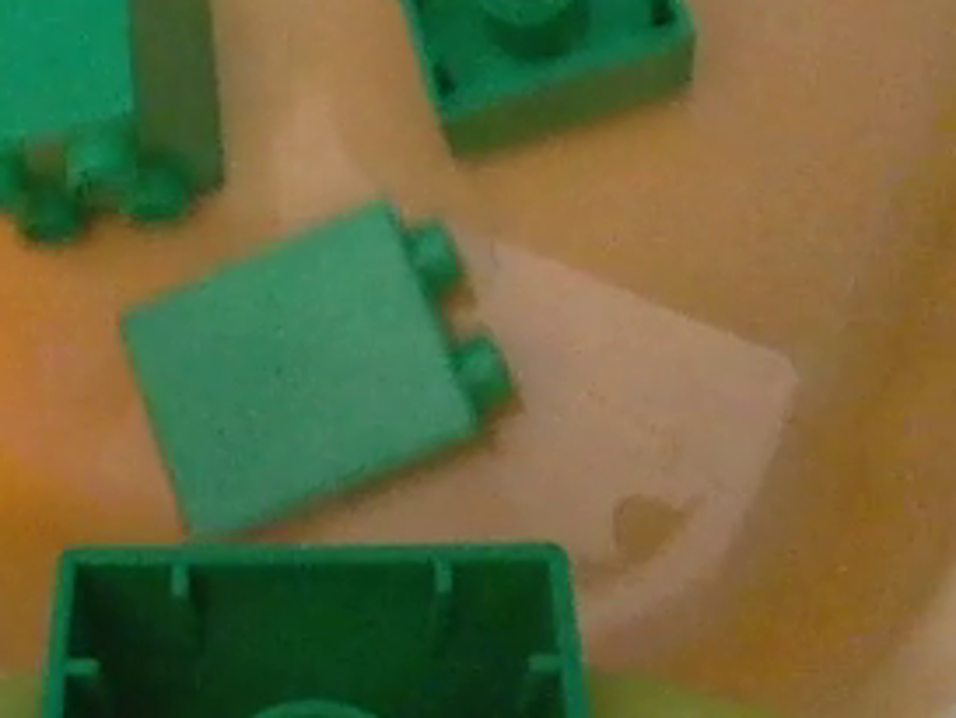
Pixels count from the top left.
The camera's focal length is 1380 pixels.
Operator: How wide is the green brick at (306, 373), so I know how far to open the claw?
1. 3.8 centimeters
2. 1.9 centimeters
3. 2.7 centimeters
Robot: 1.
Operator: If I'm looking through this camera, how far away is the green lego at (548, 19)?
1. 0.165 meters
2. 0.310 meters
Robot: 1.
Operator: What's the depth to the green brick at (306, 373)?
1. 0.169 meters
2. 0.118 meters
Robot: 1.
